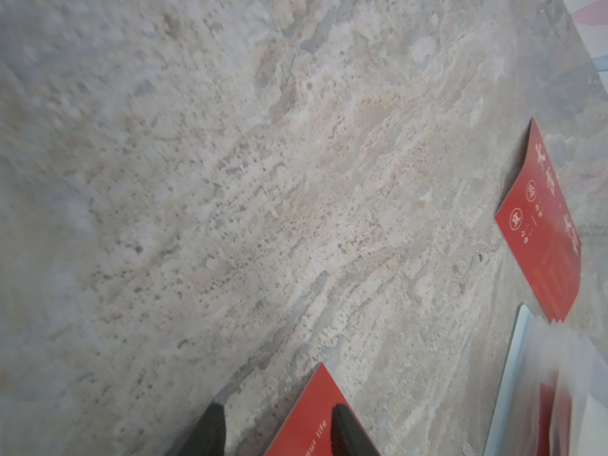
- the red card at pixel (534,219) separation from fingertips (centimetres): 22.4
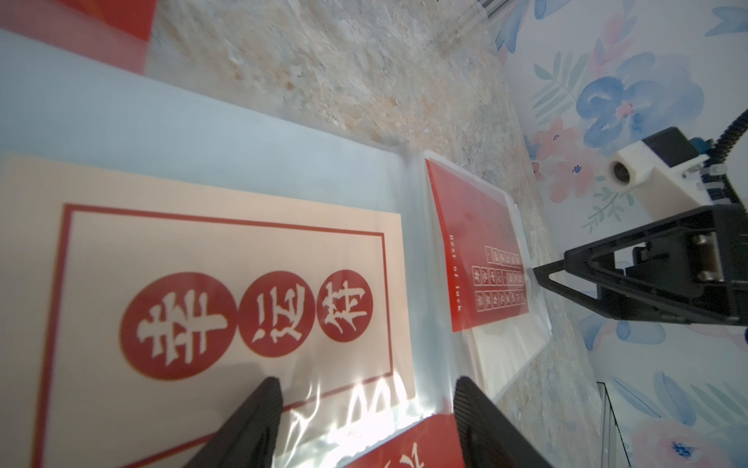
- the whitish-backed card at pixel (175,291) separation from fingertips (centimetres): 7.1
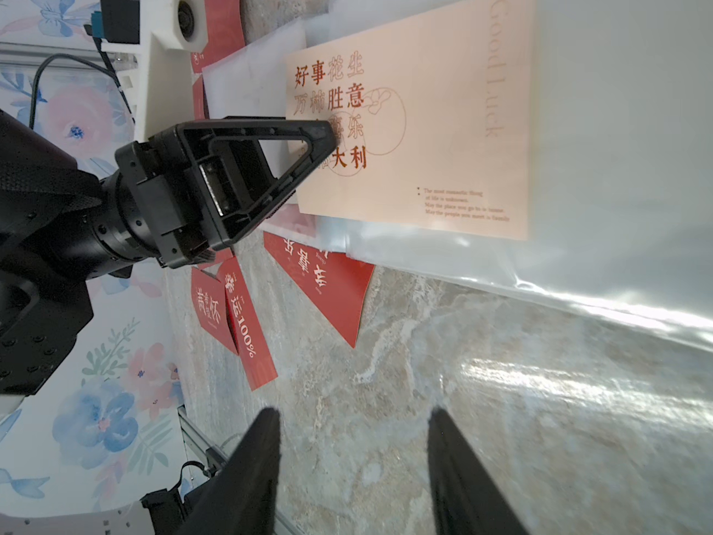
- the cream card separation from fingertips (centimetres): 13.9
